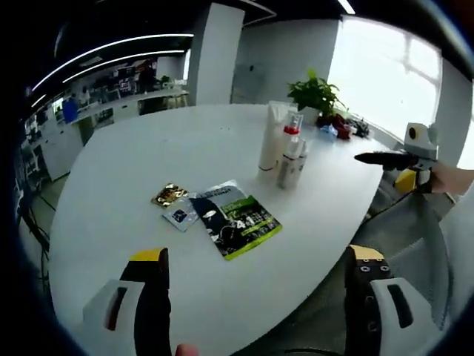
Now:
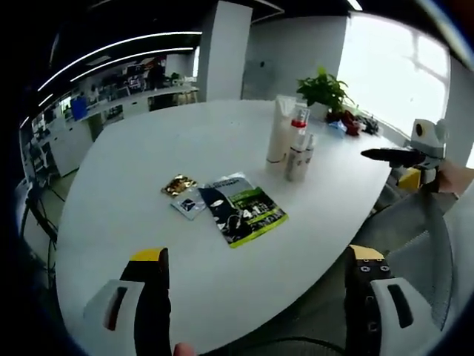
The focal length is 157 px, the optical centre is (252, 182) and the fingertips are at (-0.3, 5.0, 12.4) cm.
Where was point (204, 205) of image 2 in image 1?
[196, 215]
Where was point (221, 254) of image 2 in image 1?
[216, 267]
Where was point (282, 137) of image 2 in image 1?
[275, 144]
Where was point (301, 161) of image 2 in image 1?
[294, 168]
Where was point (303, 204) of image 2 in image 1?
[296, 211]
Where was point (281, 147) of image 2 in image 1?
[274, 154]
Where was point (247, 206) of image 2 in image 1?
[240, 216]
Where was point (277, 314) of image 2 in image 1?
[276, 324]
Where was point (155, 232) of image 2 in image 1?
[146, 245]
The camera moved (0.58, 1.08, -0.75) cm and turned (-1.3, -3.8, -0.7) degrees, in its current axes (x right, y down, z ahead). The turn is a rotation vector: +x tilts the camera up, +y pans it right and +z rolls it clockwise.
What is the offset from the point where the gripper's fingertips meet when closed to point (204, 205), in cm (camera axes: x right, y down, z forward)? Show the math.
Same point in image 1: (196, 215)
Lens distortion: small
Without the rotation = (196, 215) rotated by (1.3, 3.8, 0.7) degrees = (207, 210)
Disparity in y = 210 - 205 = 5 px, too small to triangulate
Depth by eye ~ 28.1 cm
Right of the camera ~ -9.0 cm
Down from the camera ~ 4.2 cm
From the fingertips = (right, down, depth) - fingertips = (-9.0, 4.2, 28.1) - (-0.3, 5.0, 12.4) = (-8.7, -0.8, 15.7) cm
If I closed now, would that point be between the fingertips? no
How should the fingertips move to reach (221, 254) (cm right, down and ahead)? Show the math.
Same point in image 1: (216, 267)
Lens distortion: too large to triangulate
Depth by eye ~ 21.4 cm
Right of the camera ~ -4.6 cm
Down from the camera ~ 10.7 cm
From the fingertips = (right, down, depth) - fingertips = (-4.6, 10.7, 21.4) - (-0.3, 5.0, 12.4) = (-4.3, 5.7, 9.0) cm
If I closed now, would that point be between the fingertips? no
